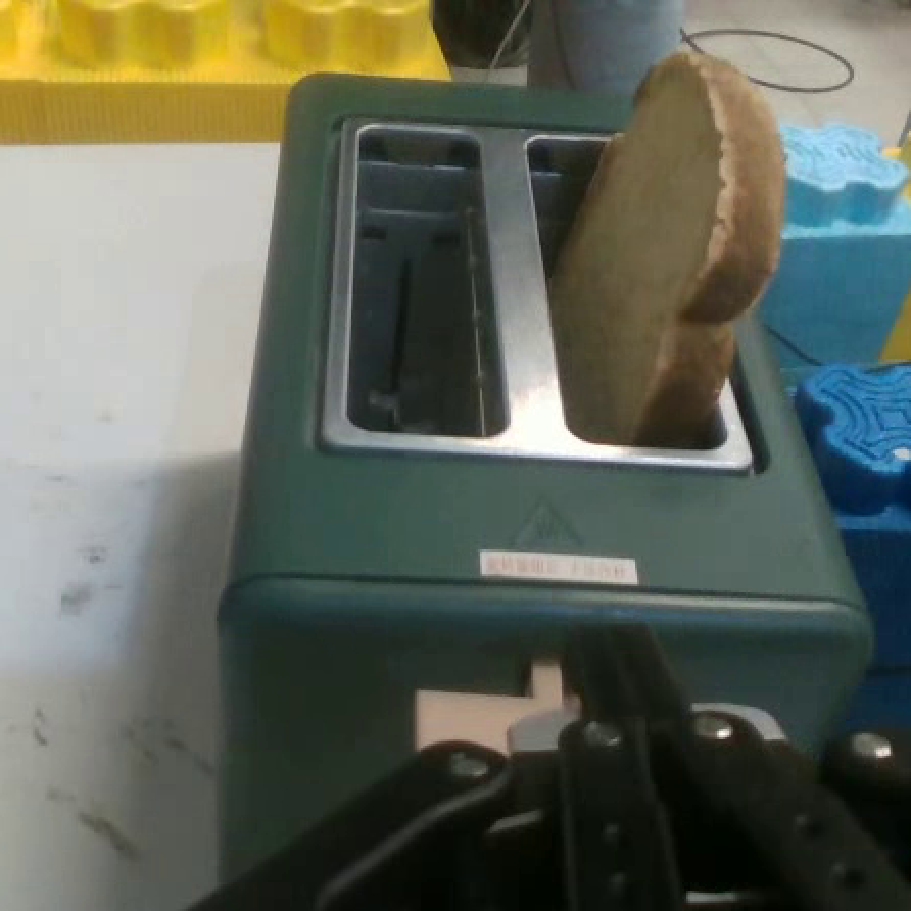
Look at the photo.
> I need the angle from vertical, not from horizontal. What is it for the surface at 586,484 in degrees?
88
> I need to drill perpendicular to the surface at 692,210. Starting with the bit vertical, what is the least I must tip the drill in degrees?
77
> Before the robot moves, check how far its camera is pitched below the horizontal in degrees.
42
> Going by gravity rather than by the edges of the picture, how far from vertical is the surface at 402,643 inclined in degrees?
6
